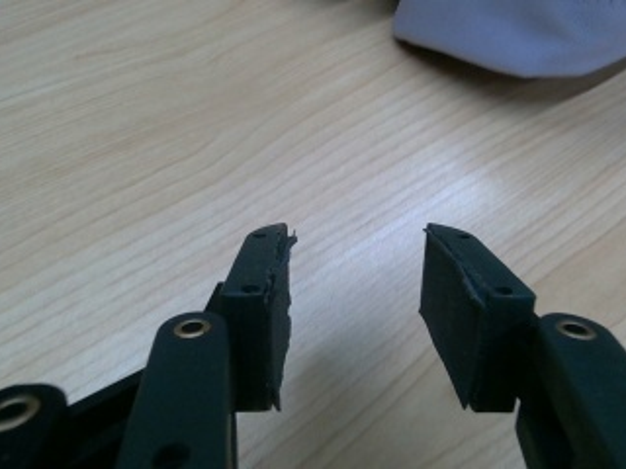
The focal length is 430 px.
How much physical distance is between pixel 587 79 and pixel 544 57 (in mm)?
48

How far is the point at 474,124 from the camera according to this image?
171 millimetres

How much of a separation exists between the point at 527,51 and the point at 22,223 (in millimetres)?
195

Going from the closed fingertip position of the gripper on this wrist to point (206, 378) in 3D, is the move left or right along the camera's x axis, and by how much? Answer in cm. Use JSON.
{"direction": "left", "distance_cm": 2.5}

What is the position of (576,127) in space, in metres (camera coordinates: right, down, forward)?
(0.105, -0.042, 0.167)

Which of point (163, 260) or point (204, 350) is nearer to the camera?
point (204, 350)

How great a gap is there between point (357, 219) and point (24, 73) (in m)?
0.182

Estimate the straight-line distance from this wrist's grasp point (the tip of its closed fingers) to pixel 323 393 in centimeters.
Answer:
3.8

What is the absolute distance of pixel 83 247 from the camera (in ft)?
0.489

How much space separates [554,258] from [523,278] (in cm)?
1.4

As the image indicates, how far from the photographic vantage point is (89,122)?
18.4cm

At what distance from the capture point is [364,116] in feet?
0.580

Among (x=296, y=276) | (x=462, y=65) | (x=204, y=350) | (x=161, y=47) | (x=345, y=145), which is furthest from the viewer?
(x=161, y=47)

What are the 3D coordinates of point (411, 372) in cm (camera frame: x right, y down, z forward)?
(2.8, 3.9, 12.1)

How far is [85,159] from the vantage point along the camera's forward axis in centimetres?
17.2

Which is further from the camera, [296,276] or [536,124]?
[536,124]

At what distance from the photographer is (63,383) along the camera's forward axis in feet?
0.405

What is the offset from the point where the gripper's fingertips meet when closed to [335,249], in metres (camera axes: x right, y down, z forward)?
(-0.003, -0.003, 0.030)

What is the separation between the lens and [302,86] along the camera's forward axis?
18.9cm

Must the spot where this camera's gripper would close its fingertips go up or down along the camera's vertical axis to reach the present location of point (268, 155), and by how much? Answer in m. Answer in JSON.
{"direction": "up", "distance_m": 0.039}

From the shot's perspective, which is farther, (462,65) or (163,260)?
(462,65)

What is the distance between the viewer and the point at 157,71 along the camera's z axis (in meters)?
0.201

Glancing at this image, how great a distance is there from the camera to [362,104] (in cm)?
18.1

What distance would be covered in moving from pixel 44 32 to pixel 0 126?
7.3cm

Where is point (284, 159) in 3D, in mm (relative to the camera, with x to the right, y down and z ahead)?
(-11, -29, 166)

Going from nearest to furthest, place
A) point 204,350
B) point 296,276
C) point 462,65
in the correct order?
1. point 204,350
2. point 296,276
3. point 462,65

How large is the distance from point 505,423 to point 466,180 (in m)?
0.083
